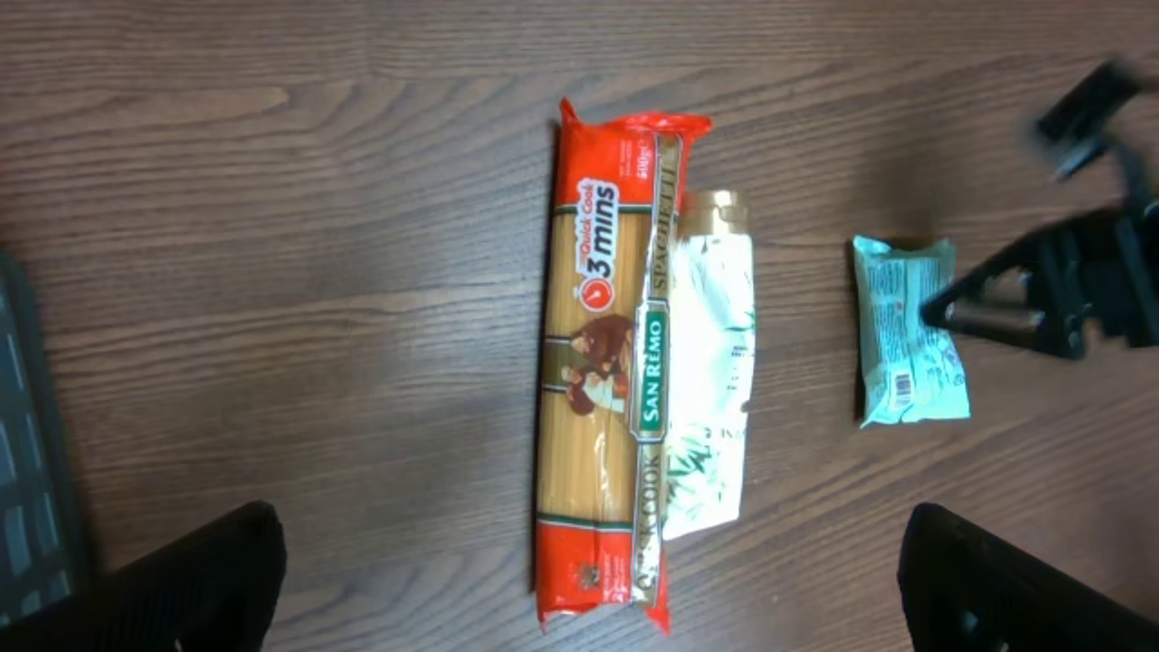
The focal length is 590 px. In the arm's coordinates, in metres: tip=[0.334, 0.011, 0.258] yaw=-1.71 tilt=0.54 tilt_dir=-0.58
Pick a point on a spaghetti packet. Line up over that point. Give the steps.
Spaghetti packet: pixel (602, 489)
Where the gripper would land: (470, 392)
Gap right in the image ≈ 0.072 m
Gap up in the image ≈ -0.054 m
Image right, in the arm's axes = (cos(yaw), sin(yaw)) = (cos(-1.71), sin(-1.71)) = (-0.139, -0.990)
Image up, in the arm's axes = (-sin(yaw), cos(yaw)) = (0.990, -0.139)
Move = gap right × image right + gap up × image up = 0.072 × (-0.139, -0.990) + (-0.054) × (0.990, -0.139) = (-0.063, -0.064) m
New position = tip + move = (0.334, 0.011) + (-0.063, -0.064) = (0.271, -0.053) m
Distance to move = √((-0.063)² + (-0.064)²) = 0.090 m
Already lined up (within 0.02 m)? 0.090 ≥ 0.02, so no
